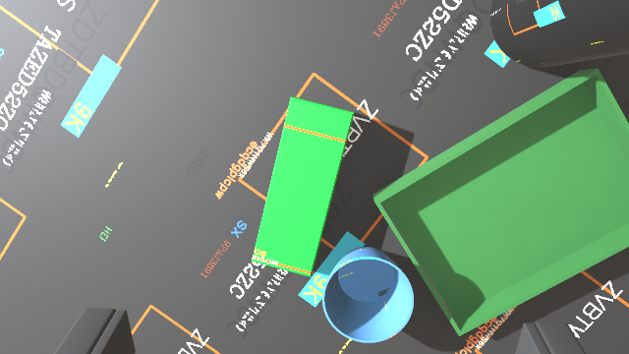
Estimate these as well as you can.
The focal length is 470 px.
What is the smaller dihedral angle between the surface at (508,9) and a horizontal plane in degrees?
90 deg

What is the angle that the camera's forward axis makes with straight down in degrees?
10 deg

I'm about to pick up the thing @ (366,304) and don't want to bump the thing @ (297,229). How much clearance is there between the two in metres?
0.009 meters

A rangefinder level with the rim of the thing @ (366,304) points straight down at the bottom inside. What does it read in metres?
0.034 meters

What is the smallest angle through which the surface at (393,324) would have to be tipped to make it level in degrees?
82 deg

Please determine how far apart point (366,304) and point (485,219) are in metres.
0.081 meters

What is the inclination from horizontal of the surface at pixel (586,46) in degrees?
90 deg

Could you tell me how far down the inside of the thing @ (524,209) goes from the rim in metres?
0.017 meters

